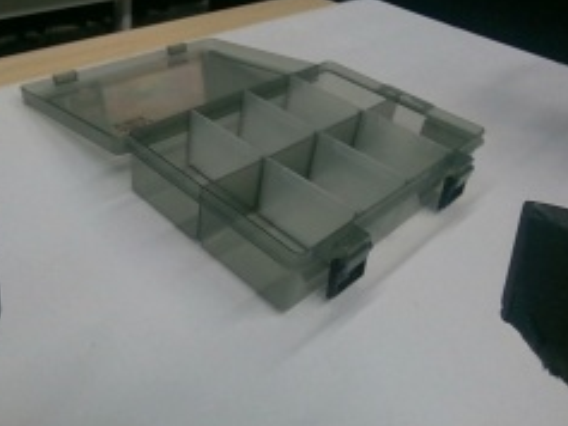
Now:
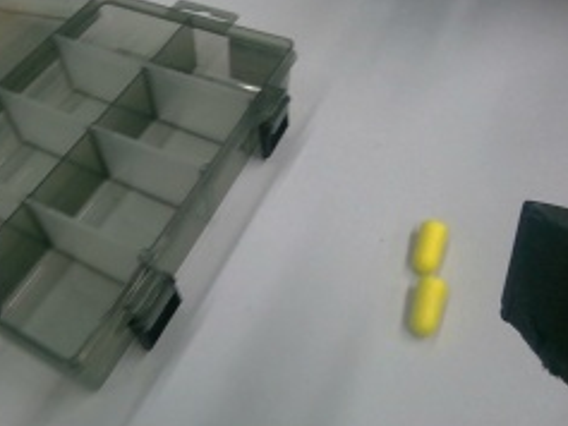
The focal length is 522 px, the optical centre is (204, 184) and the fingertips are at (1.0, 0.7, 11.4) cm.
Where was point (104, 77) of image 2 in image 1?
[318, 116]
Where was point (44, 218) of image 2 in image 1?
[270, 178]
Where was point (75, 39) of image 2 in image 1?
[309, 82]
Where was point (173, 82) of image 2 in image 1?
[382, 128]
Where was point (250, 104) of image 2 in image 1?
[446, 155]
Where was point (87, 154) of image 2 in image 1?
[304, 153]
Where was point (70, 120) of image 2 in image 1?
[301, 125]
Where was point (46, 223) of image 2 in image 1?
[268, 184]
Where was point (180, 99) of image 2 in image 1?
[384, 141]
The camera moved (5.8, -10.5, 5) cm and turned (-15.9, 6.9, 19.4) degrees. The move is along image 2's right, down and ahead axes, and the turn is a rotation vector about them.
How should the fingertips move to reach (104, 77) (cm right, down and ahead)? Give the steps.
Match in image 1: (318, 116)
Lens distortion: small
Corrected for the turn = (318, 116) rotated by (15.9, -6.9, -19.4) degrees = (205, -63)
Disparity in y = -63 − 77 = -140 px
Pixels from centre = -63 − 184 = -247 px
Depth = (focal length × move down − pixels from centre × move ahead) / disparity = (522 × (-10.5) − (-247) × 5) / (-140) = (-5481 − (-1235)) / (-140) = -4246 / (-140) = 30.3 cm
Right of the camera = (x − centre x) × depth / focal length = (104 − 204) × 30.3 / 522 = -5.8 cm
Down from the camera = (y − centre y) × depth / focal length = (77 − 184) × 30.3 / 522 = -6.2 cm
From the fingertips = (right, down, depth) − fingertips = (-5.8, -6.2, 30.3) − (1.0, 0.7, 11.4) = (-6.8, -6.9, 18.9) cm
Would the fingertips close on that exact spot? no
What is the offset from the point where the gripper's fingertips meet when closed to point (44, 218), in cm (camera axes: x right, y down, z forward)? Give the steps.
Match in image 1: (270, 178)
Lens distortion: small
Corrected for the turn = (270, 178) rotated by (15.9, -6.9, -19.4) degrees = (178, 20)
Disparity in y = 20 − 218 = -198 px
Pixels from centre = 20 − 184 = -164 px
Depth = (focal length × move down − pixels from centre × move ahead) / disparity = (522 × (-10.5) − (-164) × 5) / (-198) = (-5481 − (-820)) / (-198) = -4661 / (-198) = 23.5 cm
Right of the camera = (x − centre x) × depth / focal length = (44 − 204) × 23.5 / 522 = -7.2 cm
Down from the camera = (y − centre y) × depth / focal length = (218 − 184) × 23.5 / 522 = 1.5 cm
From the fingertips = (right, down, depth) − fingertips = (-7.2, 1.5, 23.5) − (1.0, 0.7, 11.4) = (-8.2, 0.8, 12.1) cm
Would the fingertips close on that exact spot? no
